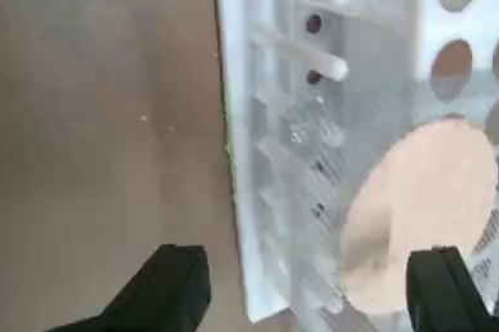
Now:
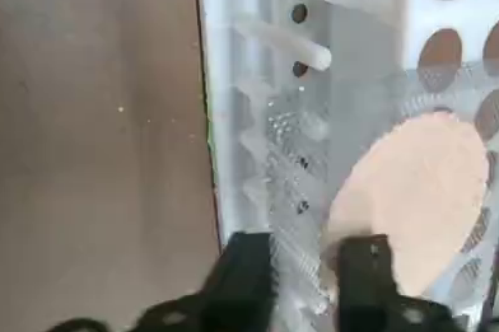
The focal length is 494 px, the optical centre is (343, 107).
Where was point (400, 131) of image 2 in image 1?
[413, 137]
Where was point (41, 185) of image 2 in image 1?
[70, 191]
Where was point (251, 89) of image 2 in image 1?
[268, 98]
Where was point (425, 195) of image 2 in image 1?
[438, 198]
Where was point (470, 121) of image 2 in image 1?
[480, 127]
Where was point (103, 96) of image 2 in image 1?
[128, 106]
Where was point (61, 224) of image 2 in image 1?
[89, 229]
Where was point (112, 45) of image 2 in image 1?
[137, 57]
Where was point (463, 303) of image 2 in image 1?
hidden
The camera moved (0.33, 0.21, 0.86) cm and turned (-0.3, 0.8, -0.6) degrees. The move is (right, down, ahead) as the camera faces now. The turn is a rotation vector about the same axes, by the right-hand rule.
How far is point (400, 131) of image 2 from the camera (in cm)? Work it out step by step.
In image 1: (413, 137)
Lens distortion: small
Without the rotation = (413, 137) rotated by (0.3, -0.8, 0.6) degrees = (406, 135)
Shift in x = 406 - 400 = 6 px, too small to triangulate
Estimated depth ≈ 16.6 cm
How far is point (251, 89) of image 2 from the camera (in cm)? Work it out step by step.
In image 1: (268, 98)
Lens distortion: small
Without the rotation = (268, 98) rotated by (0.3, -0.8, 0.6) degrees = (261, 95)
Shift in x = 261 - 251 = 10 px
Pixels from centre = 261 - 343 = -82 px
Depth = (focal length * move right - pixels from centre * move ahead) / shift = (494 * 0.33 - (-82) * 0.86) / 10 = (163.02 - (-70.52)) / 10 = 233.54 / 10 = 23.4 cm
